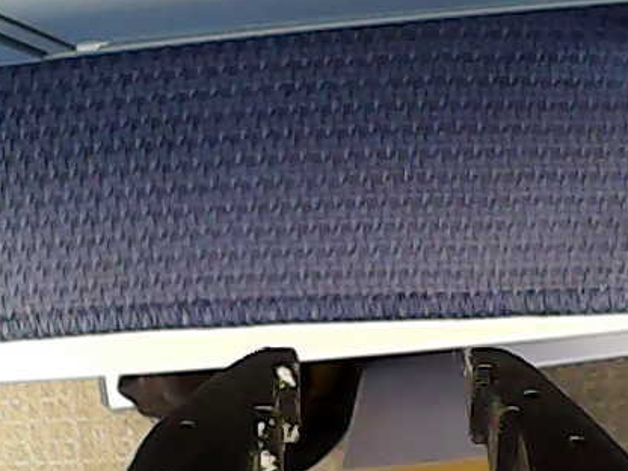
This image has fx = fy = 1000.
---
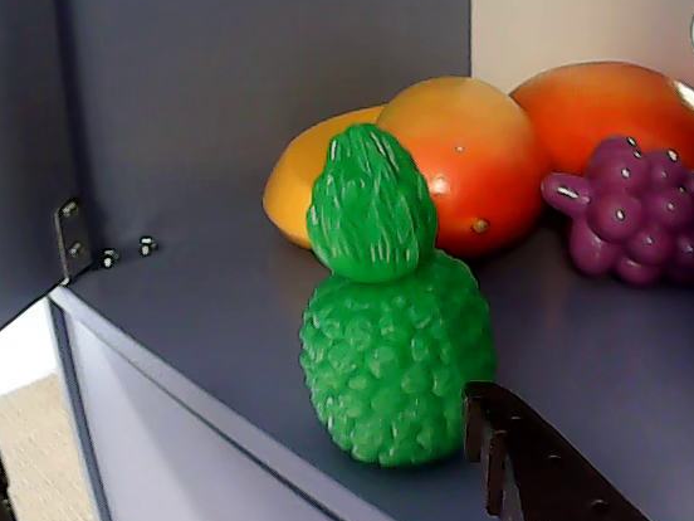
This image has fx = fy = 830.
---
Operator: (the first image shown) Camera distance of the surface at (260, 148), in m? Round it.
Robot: By my estimate, the surface at (260, 148) is 0.23 m from the camera.
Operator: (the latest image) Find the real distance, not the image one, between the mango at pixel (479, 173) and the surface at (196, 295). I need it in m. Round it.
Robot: Measured in 3D, the distance from the mango at pixel (479, 173) to the surface at (196, 295) is 0.11 m.
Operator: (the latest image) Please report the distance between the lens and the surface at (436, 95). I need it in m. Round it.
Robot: The depth of the surface at (436, 95) is 0.27 m.
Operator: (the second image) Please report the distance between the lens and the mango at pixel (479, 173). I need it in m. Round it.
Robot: Seen from the camera, the mango at pixel (479, 173) lies at a depth of 0.25 m.
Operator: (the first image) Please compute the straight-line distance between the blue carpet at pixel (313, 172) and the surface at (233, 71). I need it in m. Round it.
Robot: Taking depth into account, the blue carpet at pixel (313, 172) and the surface at (233, 71) are 0.03 m apart.
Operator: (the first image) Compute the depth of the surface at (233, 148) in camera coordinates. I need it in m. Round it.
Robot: The surface at (233, 148) is at a depth of 0.23 m.
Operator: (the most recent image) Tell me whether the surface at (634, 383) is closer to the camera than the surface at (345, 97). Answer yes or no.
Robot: yes
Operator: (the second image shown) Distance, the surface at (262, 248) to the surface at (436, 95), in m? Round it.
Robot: The straight-line distance between the surface at (262, 248) and the surface at (436, 95) is 0.09 m.
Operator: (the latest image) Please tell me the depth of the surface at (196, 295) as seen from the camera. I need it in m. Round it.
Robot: The distance from the camera to the surface at (196, 295) is 0.28 m.
